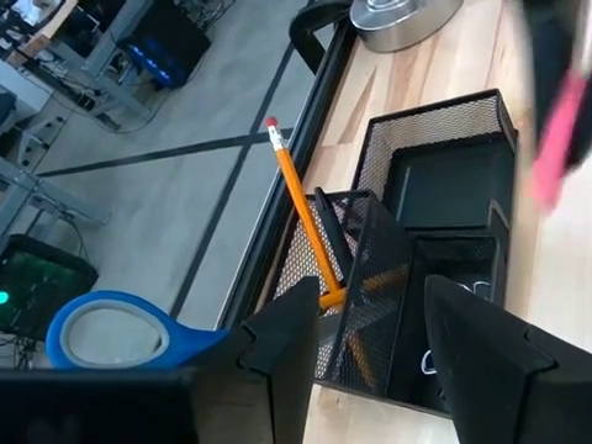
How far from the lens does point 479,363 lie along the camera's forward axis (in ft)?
0.233

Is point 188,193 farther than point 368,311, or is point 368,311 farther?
point 188,193

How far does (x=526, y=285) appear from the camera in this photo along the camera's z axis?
23.4 cm

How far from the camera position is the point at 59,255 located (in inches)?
93.72

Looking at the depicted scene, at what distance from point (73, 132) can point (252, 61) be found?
2696 mm

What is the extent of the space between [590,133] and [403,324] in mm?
148

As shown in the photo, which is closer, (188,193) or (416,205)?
(416,205)

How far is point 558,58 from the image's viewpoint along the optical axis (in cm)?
12.7

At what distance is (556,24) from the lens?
124 millimetres

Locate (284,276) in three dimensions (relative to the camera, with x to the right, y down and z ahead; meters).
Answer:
(-0.010, 0.050, 0.364)

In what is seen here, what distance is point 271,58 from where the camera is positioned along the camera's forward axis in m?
2.555

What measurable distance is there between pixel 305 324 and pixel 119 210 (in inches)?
117.11

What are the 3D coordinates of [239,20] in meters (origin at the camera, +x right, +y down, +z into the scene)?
(-0.432, -1.584, 3.198)

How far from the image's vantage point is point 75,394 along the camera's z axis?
37mm

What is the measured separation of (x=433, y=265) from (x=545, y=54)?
6.03 inches

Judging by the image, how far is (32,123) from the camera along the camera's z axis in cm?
472.0
